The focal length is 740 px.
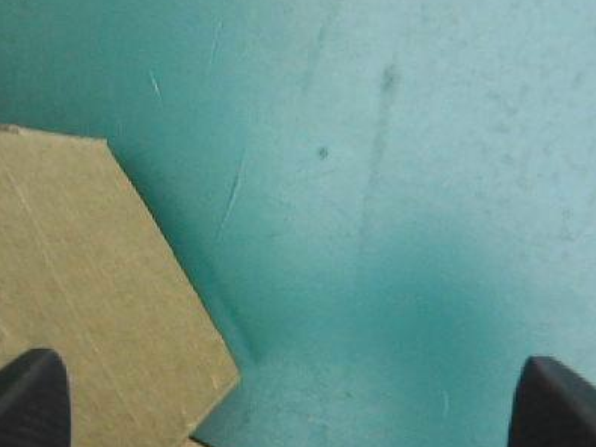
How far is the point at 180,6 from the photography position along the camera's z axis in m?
0.298

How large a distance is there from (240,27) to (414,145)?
0.272ft

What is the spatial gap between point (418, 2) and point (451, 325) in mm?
121

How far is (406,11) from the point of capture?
0.282 meters

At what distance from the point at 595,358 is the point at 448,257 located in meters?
0.060

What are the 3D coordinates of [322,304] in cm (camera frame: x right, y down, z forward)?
(0.9, 3.1, 28.3)

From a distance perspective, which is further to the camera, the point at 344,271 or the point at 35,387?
the point at 344,271

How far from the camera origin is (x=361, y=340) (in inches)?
11.01

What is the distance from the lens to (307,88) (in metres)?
0.288

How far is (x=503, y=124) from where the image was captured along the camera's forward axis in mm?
274

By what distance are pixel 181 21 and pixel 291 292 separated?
0.383ft

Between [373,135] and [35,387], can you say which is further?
[373,135]

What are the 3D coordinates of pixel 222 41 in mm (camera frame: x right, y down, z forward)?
(-30, -72, 294)

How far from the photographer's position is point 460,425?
10.72 inches

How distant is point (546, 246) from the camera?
0.884ft

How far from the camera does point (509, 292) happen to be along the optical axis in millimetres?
271

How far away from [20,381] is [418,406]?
196mm

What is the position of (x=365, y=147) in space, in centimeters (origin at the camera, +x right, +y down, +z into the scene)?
(2.6, -2.9, 28.3)

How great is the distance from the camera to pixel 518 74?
0.274 meters

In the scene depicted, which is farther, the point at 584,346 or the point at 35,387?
the point at 584,346
